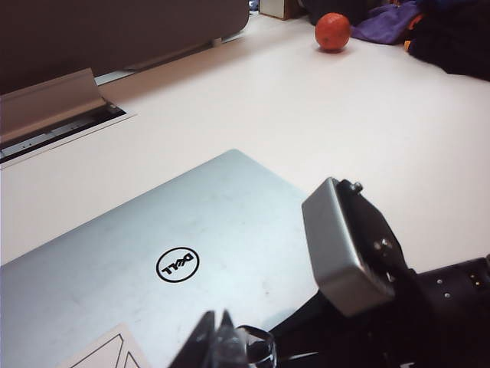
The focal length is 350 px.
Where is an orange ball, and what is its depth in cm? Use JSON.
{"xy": [333, 31], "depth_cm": 74.2}
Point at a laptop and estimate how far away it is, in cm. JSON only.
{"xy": [191, 231], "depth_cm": 35.8}
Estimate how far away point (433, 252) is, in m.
0.35
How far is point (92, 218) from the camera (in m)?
0.41
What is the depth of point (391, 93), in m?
0.62
